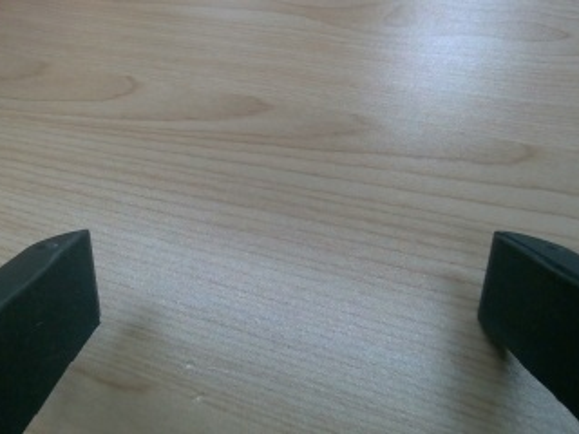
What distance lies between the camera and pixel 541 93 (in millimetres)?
136

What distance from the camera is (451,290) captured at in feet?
0.34

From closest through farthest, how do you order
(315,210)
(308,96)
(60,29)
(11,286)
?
(11,286) < (315,210) < (308,96) < (60,29)

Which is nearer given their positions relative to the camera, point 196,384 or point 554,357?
point 554,357

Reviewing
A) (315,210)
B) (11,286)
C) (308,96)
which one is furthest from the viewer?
(308,96)

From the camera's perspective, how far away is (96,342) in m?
0.10

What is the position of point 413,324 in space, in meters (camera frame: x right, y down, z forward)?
(0.030, 0.026, 0.100)

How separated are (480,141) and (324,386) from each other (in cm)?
8.8

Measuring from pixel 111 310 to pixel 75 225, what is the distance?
31 mm

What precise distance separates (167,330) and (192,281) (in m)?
0.01

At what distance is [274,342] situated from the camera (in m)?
0.10

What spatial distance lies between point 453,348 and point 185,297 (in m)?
0.07

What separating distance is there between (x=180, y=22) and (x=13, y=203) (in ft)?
0.32

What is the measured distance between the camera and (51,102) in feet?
0.45

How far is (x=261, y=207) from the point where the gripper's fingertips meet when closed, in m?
0.01

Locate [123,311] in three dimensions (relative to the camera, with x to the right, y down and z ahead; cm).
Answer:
(-4.4, 2.5, 10.1)

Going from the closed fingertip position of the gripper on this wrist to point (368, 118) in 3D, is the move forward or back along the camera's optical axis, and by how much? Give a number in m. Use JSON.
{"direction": "forward", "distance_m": 0.020}

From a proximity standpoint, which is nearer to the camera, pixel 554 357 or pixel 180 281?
pixel 554 357

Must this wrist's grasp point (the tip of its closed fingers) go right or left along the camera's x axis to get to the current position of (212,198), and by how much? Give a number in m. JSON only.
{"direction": "left", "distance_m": 0.022}

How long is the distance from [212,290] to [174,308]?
0.036 ft

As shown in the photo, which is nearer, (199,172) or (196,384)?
(196,384)

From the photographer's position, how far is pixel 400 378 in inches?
3.68

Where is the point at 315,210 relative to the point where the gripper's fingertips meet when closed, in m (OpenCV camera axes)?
(0.009, -0.008, 0.003)

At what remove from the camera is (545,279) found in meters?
0.07

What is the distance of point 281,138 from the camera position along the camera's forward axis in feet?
0.42

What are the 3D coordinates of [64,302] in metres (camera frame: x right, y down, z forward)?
(-0.041, 0.016, 0.068)

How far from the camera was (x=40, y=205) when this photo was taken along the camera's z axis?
0.12 metres
